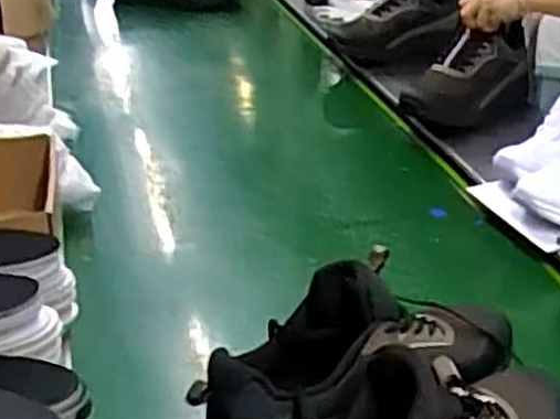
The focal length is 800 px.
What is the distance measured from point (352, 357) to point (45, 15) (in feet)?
4.221

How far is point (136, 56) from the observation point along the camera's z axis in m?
1.722

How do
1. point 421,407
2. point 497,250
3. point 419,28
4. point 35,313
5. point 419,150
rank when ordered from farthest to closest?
point 419,28
point 419,150
point 497,250
point 35,313
point 421,407

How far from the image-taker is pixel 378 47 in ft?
5.017

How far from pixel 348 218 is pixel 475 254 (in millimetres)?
183

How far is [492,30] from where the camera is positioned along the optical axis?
4.041 feet

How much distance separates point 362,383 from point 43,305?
315 mm

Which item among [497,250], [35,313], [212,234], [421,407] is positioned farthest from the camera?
[212,234]

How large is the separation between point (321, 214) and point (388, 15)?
1.978ft

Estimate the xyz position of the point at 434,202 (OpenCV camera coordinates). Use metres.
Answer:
(0.216, -0.010, 1.100)

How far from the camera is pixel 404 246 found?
1.024 m

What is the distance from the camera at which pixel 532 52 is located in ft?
4.247

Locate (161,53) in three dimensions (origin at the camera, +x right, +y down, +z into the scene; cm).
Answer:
(-23.1, -31.4, 168.0)

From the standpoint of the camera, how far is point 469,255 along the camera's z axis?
1.003 metres

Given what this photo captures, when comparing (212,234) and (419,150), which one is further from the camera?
(419,150)

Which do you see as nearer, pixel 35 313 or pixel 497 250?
pixel 35 313

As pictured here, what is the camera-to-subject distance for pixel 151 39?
5.665ft

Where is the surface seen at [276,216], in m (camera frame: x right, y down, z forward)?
(-0.002, 0.010, 1.140)

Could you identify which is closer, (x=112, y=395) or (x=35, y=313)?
(x=35, y=313)

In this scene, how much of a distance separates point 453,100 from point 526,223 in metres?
0.316

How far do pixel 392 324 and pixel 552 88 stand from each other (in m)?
0.855

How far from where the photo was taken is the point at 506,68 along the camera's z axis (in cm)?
132.3

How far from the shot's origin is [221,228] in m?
1.110
